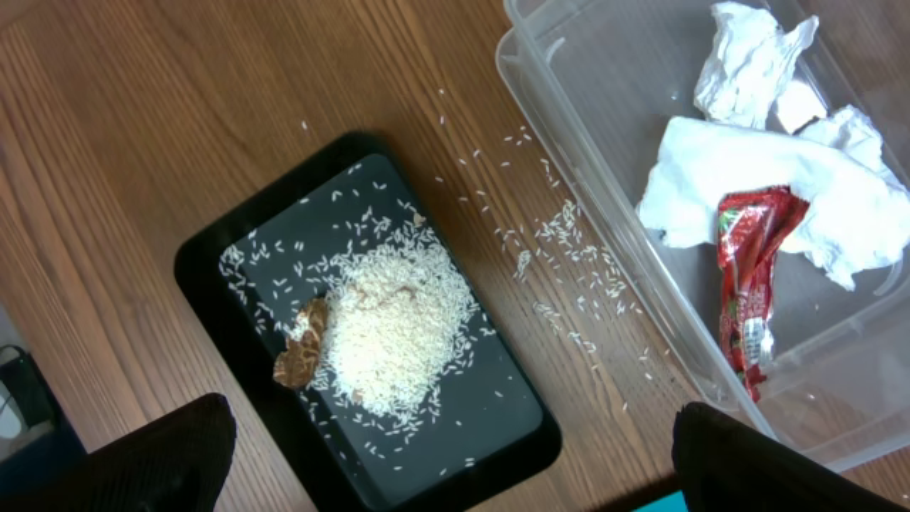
For the fingers to line up with the brown food scrap at pixel (299, 360), the hand should shift 11.9 centimeters left.
The left/right displacement of the red wrapper relative to the tool tip is 19.5 centimeters right.
Aiming the end effector at the black tray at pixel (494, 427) requires, in the camera image, a move down.
The left/right displacement of the black tray relative to the tool tip is 2.9 centimeters right.
